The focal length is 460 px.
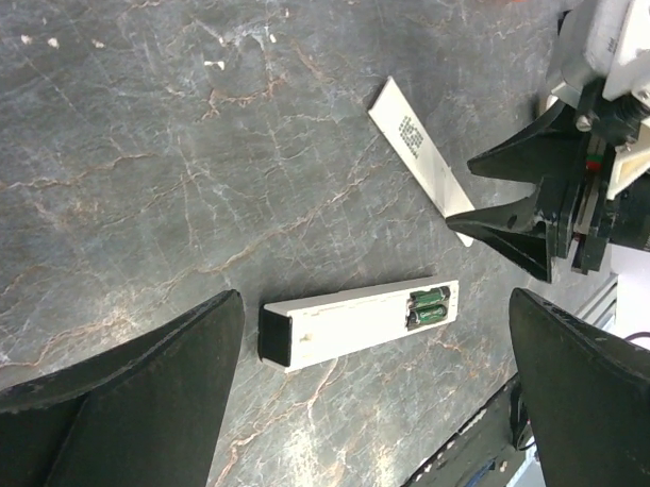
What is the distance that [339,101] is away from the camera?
0.817 feet

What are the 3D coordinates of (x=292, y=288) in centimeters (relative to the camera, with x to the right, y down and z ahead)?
(-1.6, 2.3, 24.2)

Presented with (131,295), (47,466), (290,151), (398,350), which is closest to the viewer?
(47,466)

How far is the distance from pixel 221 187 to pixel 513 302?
0.434ft

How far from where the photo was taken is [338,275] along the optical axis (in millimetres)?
264

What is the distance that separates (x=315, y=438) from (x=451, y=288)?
0.424 feet

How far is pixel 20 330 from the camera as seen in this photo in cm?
16.5

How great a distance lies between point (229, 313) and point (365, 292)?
0.429ft

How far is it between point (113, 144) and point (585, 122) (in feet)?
0.592

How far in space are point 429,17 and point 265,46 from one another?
0.136m

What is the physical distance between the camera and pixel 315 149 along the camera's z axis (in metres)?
0.242

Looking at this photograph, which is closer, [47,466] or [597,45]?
[47,466]

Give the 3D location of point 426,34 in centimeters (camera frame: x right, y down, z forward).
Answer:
(6.6, -13.6, 29.3)

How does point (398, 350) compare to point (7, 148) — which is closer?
point (7, 148)

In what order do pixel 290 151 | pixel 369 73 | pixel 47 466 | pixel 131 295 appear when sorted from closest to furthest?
pixel 47 466 < pixel 131 295 < pixel 290 151 < pixel 369 73

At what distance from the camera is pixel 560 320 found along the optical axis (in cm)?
10.3

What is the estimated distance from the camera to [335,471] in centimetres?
28.1

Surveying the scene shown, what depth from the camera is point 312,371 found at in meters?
0.258

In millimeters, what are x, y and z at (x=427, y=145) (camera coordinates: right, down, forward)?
(68, -65, 299)

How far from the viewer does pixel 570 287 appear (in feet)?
1.806

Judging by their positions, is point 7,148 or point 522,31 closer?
point 7,148

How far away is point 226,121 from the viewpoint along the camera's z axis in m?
0.205

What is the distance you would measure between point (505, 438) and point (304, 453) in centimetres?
28.4
